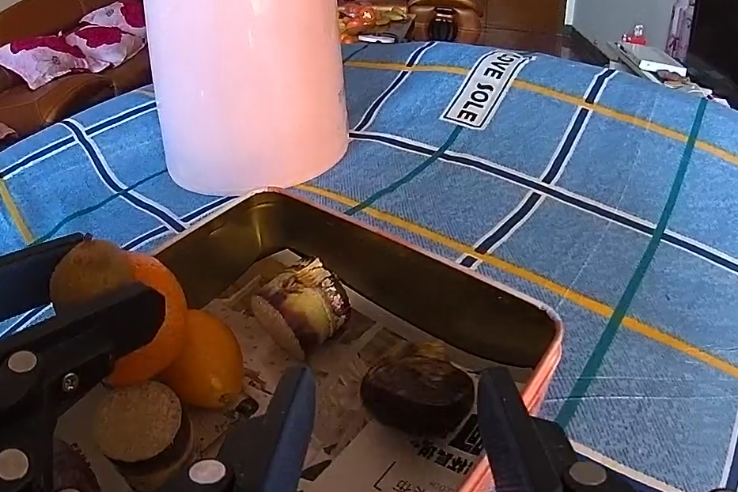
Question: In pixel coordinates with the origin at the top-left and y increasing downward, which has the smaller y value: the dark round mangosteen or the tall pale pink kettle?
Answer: the tall pale pink kettle

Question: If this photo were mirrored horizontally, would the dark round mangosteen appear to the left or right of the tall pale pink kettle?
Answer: left

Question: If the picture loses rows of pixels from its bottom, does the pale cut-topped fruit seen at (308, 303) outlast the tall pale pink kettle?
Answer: no

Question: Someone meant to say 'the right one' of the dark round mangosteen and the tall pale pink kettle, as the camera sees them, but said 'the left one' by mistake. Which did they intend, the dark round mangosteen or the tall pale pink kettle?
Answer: the dark round mangosteen

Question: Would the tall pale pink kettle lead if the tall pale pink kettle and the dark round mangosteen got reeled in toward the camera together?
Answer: no

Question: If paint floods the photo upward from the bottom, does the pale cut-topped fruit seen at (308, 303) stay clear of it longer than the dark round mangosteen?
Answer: yes

